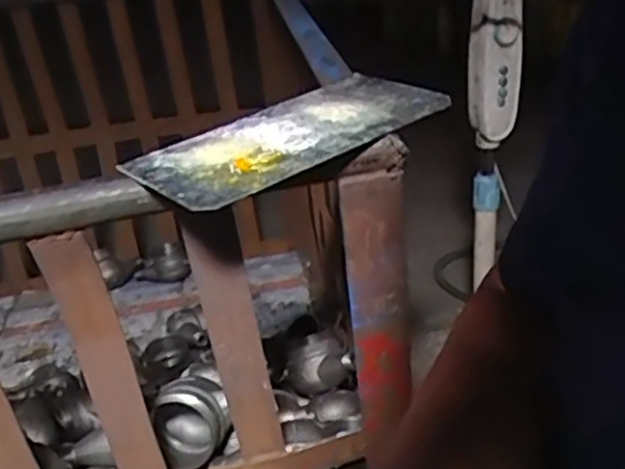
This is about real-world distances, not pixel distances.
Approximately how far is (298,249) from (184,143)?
117.4cm

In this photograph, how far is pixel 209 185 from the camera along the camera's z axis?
1.408 ft

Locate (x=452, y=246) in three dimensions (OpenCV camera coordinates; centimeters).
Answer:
(34.5, 3.0, 164.6)

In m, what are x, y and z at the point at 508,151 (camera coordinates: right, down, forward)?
(0.330, -0.139, 1.124)

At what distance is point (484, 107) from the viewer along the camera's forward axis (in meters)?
1.02

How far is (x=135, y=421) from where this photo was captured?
1.944 ft

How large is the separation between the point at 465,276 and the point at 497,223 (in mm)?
517

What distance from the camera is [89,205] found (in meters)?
0.46

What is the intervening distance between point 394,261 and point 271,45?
1016 millimetres

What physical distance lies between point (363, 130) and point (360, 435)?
30.3cm

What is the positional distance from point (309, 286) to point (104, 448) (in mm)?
786

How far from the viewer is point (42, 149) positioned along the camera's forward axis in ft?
4.98

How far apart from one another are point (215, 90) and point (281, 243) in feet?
1.31

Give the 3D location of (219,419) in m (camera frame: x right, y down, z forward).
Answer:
(-0.095, 0.189, 0.683)

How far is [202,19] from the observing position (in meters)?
1.42

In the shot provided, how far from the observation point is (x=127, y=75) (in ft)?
4.88

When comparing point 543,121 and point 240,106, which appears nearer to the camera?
point 543,121

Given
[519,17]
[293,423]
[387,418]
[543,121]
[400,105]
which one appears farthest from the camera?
[543,121]

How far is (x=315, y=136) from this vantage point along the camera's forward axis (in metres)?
0.48

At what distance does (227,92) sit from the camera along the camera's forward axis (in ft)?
4.82

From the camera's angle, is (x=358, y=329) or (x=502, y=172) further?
(x=502, y=172)

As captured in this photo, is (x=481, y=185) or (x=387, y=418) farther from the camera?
(x=481, y=185)

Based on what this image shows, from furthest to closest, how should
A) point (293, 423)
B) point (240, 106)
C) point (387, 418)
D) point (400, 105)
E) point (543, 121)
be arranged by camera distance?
point (240, 106), point (543, 121), point (293, 423), point (387, 418), point (400, 105)
